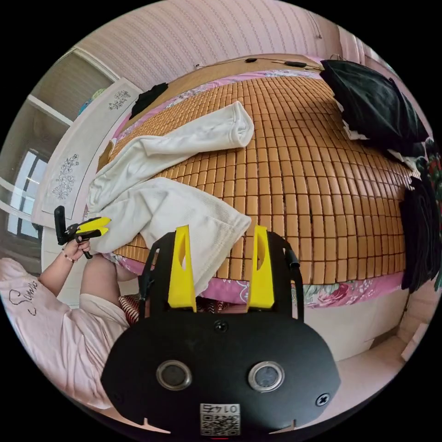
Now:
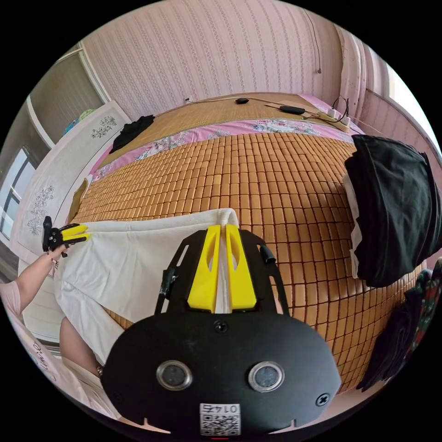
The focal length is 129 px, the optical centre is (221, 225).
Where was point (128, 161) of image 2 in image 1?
[155, 113]
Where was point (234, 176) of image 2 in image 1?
[253, 101]
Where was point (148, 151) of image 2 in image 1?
[174, 102]
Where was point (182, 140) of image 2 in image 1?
[205, 88]
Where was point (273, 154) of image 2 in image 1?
[280, 87]
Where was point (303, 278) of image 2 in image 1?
[312, 137]
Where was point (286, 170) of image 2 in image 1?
[290, 93]
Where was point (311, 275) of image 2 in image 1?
[318, 136]
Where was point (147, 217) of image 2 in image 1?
hidden
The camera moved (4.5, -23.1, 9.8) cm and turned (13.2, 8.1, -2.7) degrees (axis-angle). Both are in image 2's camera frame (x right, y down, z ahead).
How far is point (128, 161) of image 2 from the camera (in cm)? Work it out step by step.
In image 1: (155, 113)
Lens distortion: too large to triangulate
Depth by eye ≈ 57.2 cm
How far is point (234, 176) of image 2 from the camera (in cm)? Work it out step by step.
In image 1: (253, 101)
Lens distortion: too large to triangulate
Depth by eye ≈ 32.3 cm
